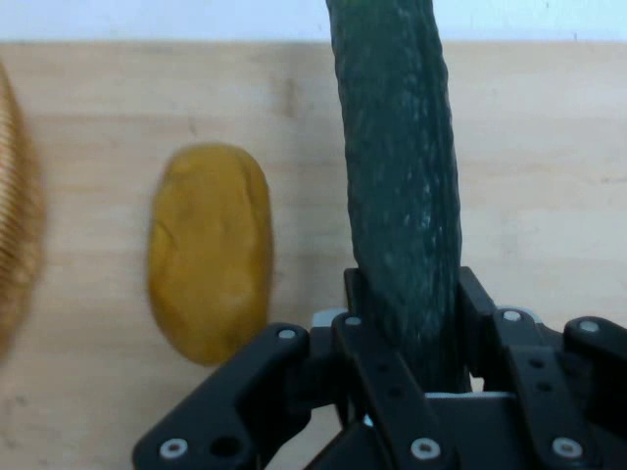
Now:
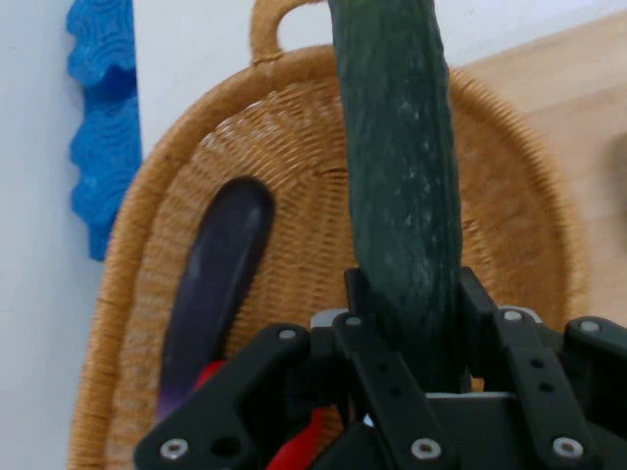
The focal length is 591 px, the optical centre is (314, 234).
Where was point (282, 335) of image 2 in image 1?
on the gripper
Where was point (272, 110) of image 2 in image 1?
out of view
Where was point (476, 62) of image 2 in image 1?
[97, 40]
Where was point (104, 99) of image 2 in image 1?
out of view
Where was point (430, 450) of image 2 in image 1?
on the gripper
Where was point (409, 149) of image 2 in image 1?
moved
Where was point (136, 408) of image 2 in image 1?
out of view
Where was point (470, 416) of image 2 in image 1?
on the gripper
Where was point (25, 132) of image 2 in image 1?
out of view
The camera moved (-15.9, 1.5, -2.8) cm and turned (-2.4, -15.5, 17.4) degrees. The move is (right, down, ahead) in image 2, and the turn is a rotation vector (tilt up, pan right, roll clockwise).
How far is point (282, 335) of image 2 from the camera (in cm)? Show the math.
In image 1: it moves with the camera, so can't triangulate
Depth ≈ 14.4 cm
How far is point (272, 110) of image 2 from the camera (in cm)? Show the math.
In image 1: out of view, so can't triangulate
Depth ≈ 35.2 cm
